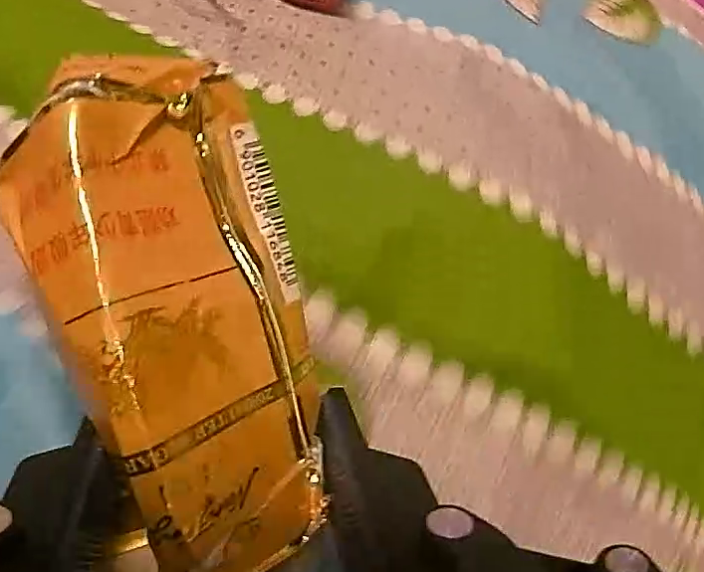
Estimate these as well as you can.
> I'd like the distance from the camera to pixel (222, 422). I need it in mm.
98
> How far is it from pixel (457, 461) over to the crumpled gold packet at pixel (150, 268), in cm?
8
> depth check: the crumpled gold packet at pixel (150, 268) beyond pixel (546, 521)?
no
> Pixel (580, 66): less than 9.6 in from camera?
yes
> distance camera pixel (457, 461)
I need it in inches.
5
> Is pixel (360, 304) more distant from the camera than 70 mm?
yes
